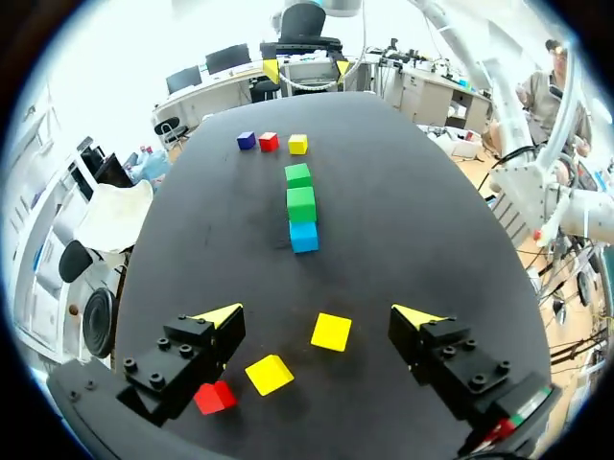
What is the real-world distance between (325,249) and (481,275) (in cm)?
22.7

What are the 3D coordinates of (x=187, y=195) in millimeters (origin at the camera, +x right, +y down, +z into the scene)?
(-255, -78, 337)

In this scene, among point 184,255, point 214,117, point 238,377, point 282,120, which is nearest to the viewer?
point 238,377

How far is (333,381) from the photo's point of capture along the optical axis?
16.1 cm

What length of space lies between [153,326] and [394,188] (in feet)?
1.40

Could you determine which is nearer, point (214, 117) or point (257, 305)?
point (257, 305)

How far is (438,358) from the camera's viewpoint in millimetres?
51

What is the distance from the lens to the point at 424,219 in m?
0.27

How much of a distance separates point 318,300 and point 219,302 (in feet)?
0.39

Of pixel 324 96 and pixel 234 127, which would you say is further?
pixel 324 96

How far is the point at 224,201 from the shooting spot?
1.033 feet

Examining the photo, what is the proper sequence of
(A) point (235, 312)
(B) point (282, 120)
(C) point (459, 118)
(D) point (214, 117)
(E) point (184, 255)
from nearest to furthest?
(A) point (235, 312) → (E) point (184, 255) → (B) point (282, 120) → (D) point (214, 117) → (C) point (459, 118)

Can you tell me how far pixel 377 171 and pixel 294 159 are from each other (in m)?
0.16

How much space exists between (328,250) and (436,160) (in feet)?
1.06

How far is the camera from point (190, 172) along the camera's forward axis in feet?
1.26

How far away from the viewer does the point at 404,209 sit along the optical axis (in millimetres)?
284

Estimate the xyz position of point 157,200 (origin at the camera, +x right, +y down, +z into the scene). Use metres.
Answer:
(-0.349, -0.074, 0.340)

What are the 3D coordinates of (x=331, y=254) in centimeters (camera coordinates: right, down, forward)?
(1.9, 2.5, 24.7)

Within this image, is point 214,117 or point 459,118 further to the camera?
point 459,118

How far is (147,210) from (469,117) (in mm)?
3122

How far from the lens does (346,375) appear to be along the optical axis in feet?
0.54

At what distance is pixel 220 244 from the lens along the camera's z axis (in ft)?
0.86

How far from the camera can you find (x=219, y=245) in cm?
26.3
